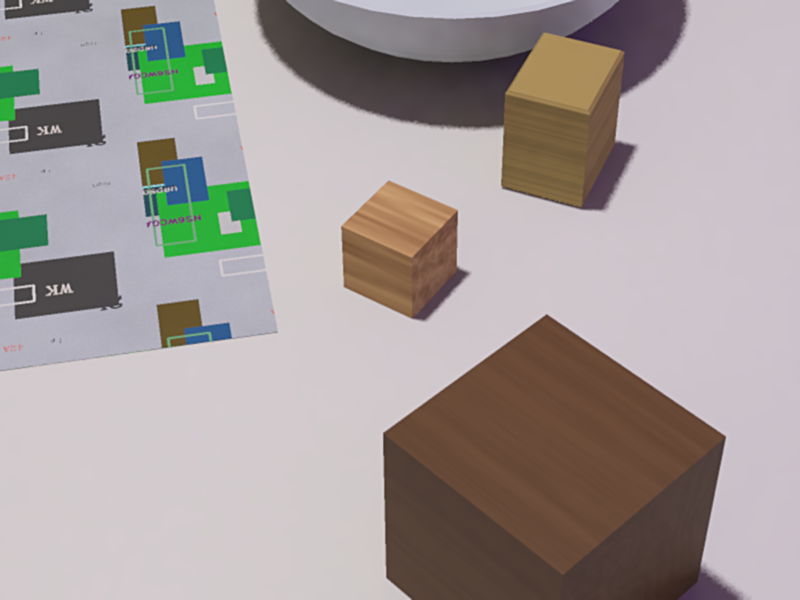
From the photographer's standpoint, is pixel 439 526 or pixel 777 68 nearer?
pixel 439 526

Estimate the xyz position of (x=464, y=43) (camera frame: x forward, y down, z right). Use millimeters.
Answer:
(549, -85, 21)

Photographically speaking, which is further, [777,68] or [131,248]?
[777,68]

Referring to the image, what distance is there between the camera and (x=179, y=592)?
430 millimetres

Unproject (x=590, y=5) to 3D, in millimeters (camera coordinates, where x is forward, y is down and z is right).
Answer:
(552, -98, 64)

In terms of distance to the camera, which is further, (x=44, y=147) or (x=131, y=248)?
(x=44, y=147)

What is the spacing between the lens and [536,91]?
1.695 feet

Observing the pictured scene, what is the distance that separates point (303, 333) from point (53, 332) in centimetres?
7.5

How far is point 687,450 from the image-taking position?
388mm

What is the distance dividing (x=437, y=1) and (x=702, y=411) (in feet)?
0.702

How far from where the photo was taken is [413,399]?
0.478 m

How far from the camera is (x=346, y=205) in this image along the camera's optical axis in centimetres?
53.9

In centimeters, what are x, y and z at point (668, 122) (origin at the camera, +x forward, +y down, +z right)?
(56.9, -6.1, 9.2)

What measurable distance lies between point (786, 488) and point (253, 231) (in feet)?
0.611

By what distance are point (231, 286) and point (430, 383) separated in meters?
0.074

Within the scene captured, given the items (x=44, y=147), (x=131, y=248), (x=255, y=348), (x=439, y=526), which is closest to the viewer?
(x=439, y=526)

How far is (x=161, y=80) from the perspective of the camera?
0.588 meters

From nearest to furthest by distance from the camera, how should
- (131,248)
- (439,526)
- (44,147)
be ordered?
(439,526)
(131,248)
(44,147)

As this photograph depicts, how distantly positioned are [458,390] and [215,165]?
0.182 metres

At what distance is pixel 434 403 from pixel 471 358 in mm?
91

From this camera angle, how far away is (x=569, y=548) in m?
0.368

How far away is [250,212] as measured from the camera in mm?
537

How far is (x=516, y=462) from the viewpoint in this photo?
1.266 ft
